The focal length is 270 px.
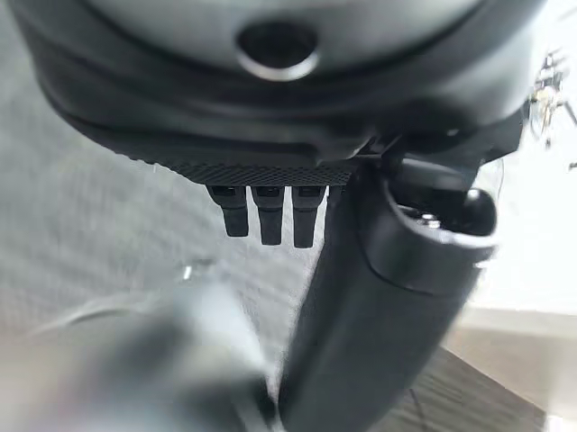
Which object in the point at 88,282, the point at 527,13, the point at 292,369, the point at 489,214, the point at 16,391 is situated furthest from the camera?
the point at 88,282

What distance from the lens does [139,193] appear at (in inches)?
23.43

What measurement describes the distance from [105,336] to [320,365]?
12.8 cm

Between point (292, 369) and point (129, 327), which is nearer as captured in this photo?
point (292, 369)

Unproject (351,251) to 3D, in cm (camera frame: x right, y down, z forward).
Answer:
(1.3, 0.6, 6.8)

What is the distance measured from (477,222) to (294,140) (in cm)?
4.7

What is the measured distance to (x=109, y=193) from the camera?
57.4cm

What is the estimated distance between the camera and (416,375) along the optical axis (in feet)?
0.256

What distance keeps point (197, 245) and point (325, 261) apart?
60.7 cm

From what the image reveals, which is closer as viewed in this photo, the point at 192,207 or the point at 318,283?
the point at 318,283

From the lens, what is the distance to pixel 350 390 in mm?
85

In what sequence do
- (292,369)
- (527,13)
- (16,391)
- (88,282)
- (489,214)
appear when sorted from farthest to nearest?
(88,282) → (16,391) → (292,369) → (489,214) → (527,13)

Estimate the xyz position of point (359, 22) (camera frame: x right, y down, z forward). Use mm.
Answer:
(9, -30, 40)

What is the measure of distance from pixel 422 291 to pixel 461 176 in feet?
0.092

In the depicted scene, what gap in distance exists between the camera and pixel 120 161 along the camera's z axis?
0.585 m

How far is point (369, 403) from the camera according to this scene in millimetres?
86

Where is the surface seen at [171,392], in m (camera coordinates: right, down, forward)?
(-0.060, 0.078, 0.127)

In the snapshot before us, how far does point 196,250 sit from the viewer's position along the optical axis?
63.0 cm

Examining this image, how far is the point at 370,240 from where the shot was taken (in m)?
0.063

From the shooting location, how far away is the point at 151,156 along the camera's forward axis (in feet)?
0.211

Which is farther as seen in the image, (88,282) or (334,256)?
(88,282)

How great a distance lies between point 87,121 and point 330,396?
0.099m

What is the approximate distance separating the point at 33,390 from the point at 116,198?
0.541m
